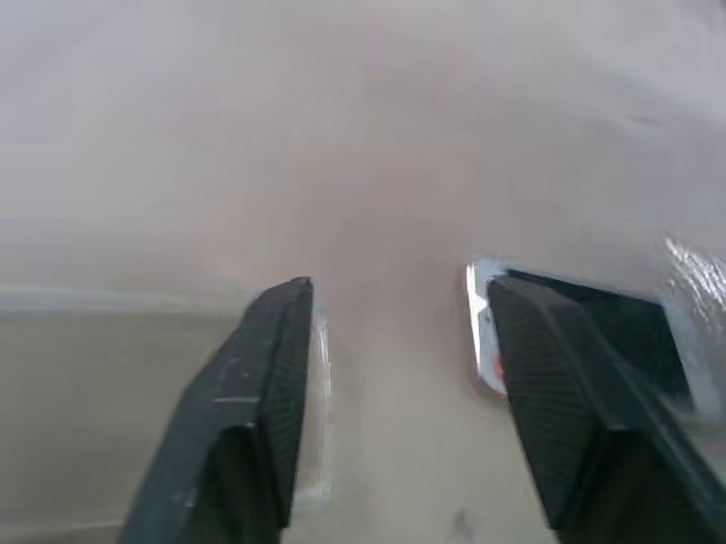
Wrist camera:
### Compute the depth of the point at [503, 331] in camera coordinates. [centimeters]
about 9.5 centimeters

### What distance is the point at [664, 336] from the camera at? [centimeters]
about 19.5 centimeters

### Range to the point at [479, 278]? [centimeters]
about 18.0 centimeters

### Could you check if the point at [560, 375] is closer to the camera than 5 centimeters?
no

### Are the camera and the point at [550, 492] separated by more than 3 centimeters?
yes

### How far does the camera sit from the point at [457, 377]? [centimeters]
about 15.3 centimeters

